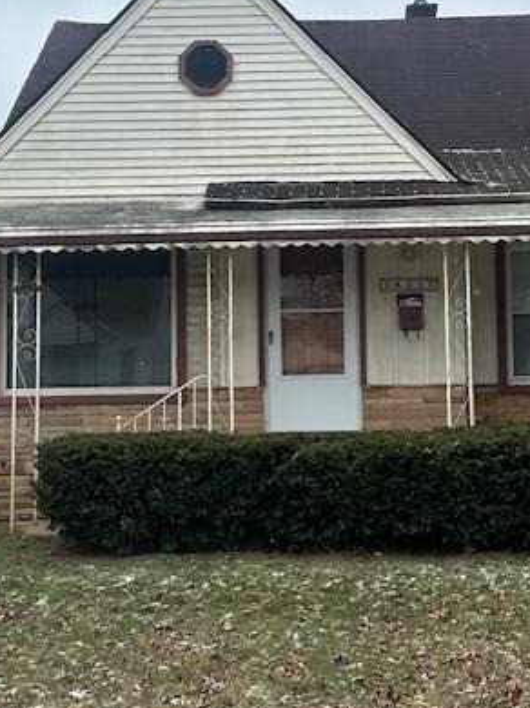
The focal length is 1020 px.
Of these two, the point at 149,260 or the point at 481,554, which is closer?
the point at 481,554

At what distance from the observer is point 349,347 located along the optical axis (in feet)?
34.8

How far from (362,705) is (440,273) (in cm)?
611

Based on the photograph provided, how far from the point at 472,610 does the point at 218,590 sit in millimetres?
1738

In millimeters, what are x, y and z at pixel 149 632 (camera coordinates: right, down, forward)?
(-698, 1695, 6361)

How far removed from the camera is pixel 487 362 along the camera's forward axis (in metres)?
10.8

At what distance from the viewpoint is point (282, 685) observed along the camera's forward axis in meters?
5.50

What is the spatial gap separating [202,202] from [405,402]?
295 cm

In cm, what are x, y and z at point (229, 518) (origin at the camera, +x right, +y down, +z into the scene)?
(-27, 129, 811)

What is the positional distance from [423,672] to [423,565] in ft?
6.26

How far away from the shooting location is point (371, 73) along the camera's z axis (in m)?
14.6

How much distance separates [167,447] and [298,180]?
13.3ft

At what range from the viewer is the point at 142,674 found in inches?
226

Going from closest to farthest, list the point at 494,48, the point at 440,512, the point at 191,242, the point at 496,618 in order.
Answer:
1. the point at 496,618
2. the point at 440,512
3. the point at 191,242
4. the point at 494,48

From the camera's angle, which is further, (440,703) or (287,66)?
(287,66)

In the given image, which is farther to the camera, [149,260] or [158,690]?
[149,260]

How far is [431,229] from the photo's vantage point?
9282 mm

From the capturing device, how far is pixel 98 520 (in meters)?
8.26

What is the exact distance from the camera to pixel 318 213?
9.55 m

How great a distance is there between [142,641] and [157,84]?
6808 millimetres

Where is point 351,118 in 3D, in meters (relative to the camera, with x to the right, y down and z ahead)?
(0.94, -2.57, 10.95)

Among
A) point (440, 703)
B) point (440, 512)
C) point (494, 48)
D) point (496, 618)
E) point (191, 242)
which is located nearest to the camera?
point (440, 703)

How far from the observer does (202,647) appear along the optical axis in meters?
6.09
